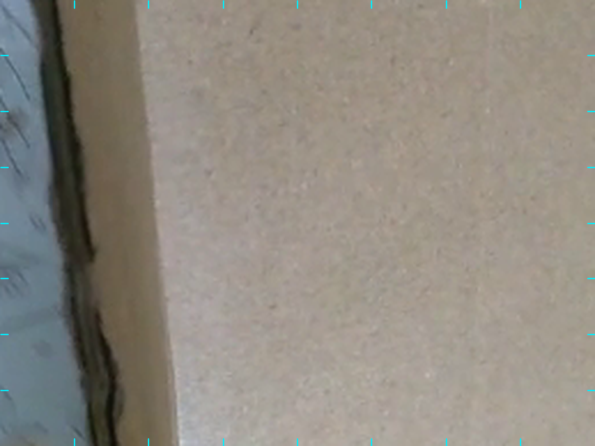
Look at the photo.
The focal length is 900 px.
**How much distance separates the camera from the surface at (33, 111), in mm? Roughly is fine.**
246

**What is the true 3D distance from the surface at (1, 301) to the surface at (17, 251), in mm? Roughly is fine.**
15

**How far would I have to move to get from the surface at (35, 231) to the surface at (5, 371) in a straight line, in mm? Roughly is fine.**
39

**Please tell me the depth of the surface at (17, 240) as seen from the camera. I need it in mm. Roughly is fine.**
233

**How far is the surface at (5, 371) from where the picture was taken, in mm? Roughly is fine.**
222

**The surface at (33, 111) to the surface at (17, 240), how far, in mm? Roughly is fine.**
38

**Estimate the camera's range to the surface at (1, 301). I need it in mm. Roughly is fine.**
226

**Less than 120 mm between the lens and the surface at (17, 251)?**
No.

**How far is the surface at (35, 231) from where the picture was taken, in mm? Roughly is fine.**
236

